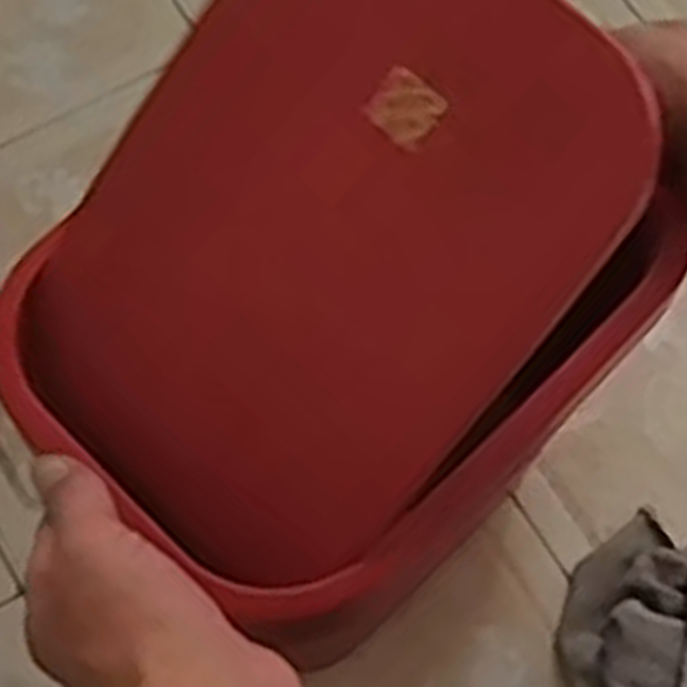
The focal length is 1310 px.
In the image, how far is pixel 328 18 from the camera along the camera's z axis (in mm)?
512

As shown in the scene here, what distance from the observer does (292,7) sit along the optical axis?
1.690 feet

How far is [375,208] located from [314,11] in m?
0.08

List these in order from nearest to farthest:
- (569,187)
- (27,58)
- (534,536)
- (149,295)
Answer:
(569,187), (149,295), (534,536), (27,58)

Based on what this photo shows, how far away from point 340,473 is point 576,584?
14.33 inches

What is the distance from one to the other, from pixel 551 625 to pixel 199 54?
46.5 cm

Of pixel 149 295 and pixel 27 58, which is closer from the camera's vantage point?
pixel 149 295

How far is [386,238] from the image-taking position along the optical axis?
1.718 ft

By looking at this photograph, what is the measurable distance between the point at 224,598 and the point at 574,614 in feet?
1.27

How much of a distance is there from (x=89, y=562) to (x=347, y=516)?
12.8 centimetres

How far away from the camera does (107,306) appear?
54.2cm

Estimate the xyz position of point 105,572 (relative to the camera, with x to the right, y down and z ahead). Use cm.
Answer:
(-7.7, 7.4, 42.4)

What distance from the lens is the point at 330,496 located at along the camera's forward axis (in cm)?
52.7

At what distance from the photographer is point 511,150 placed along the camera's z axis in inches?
19.48

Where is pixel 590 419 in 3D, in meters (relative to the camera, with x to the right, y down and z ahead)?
(0.166, 0.051, 0.875)

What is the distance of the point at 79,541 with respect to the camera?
43.5cm

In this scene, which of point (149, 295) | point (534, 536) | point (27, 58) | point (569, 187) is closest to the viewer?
point (569, 187)

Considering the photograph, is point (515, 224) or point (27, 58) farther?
point (27, 58)

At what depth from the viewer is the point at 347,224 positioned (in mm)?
526

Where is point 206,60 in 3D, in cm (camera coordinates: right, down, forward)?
(-5.5, -11.3, 52.5)

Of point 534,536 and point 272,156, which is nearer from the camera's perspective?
point 272,156

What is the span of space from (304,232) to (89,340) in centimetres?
10.0

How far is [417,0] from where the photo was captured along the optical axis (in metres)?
0.50
